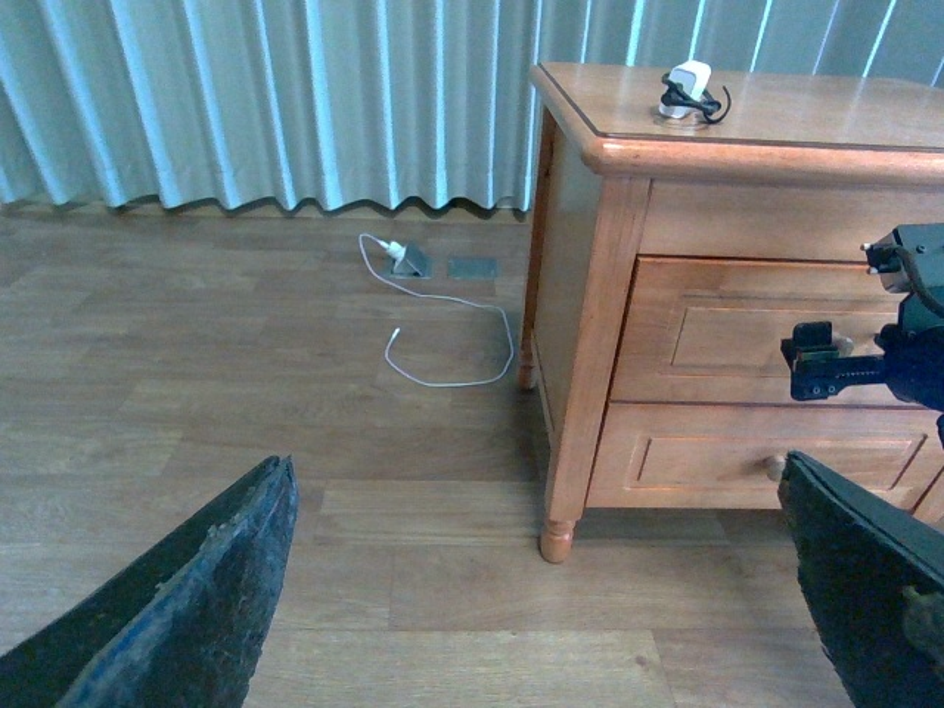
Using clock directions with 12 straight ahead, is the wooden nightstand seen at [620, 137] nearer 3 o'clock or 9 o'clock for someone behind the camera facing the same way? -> 3 o'clock
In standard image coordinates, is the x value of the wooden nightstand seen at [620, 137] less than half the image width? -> no
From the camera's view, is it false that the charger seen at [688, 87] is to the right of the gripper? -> no
